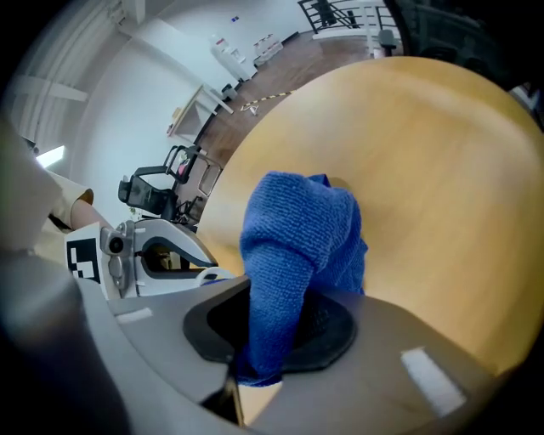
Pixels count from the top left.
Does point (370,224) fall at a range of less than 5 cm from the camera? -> No.
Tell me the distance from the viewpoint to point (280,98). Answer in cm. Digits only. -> 138.9
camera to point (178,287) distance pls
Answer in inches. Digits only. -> 4.7
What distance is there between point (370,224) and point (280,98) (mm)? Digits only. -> 2027
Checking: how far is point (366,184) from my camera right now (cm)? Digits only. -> 11.7
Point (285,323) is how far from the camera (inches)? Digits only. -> 2.7
